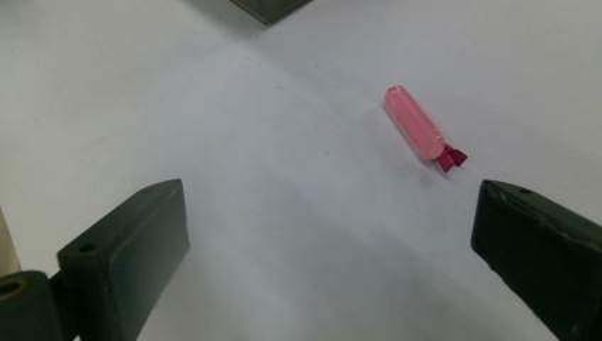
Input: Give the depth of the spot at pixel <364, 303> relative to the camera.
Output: Its depth is about 12.6 cm.
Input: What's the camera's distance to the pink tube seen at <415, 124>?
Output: The depth is 15.2 cm.
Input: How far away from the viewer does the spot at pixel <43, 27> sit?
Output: Roughly 24.7 cm.
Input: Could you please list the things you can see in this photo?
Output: Pink object, gripper fingers, dark object, pale surface
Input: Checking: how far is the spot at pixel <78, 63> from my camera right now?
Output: That's 22.1 cm.
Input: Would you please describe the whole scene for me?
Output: The camera looks down at a pale, mostly empty surface with a few small specks on it. A pink, elongated object with a dark red piece at one end lies toward the right, between two dark gripper fingers at the sides of the view. Part of another dark object shows at the top edge.
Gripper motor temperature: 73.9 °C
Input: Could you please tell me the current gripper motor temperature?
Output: 73.9 °C
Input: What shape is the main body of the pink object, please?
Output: Long with rounded ends
